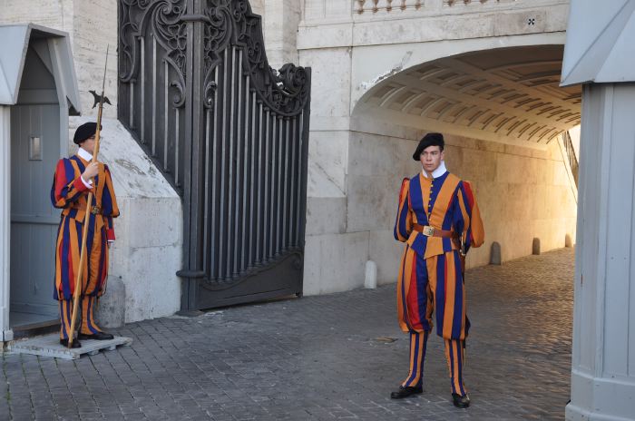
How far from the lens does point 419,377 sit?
18.4 ft

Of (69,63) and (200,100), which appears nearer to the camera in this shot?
(69,63)

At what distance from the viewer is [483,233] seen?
5.48 meters

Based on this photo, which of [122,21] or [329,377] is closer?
[329,377]

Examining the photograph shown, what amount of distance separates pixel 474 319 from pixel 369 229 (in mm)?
3017

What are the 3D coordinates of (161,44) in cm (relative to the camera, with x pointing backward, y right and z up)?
(-860, -165, 176)

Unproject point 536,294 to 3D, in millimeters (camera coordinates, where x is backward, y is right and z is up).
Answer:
(-11617, 3134, -1200)

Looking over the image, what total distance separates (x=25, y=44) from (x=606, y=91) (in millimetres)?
4315

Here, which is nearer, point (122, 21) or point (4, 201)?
point (4, 201)

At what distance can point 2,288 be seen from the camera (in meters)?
6.44

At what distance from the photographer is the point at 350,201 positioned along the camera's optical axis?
1135 centimetres

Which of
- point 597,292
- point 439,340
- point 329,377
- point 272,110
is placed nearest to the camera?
point 597,292

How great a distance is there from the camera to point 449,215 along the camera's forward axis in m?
5.43

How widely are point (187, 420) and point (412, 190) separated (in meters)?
2.10

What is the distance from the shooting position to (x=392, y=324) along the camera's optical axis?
8703 millimetres

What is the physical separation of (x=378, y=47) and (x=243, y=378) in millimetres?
6631

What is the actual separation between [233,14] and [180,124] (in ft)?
4.47

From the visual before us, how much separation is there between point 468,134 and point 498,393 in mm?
9463

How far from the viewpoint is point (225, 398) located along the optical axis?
17.8 ft

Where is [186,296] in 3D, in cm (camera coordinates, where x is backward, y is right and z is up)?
(-847, -137, -89)

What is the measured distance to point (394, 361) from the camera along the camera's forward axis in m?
6.80

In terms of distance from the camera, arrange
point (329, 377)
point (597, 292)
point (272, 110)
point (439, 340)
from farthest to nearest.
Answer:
point (272, 110), point (439, 340), point (329, 377), point (597, 292)

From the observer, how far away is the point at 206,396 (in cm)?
548
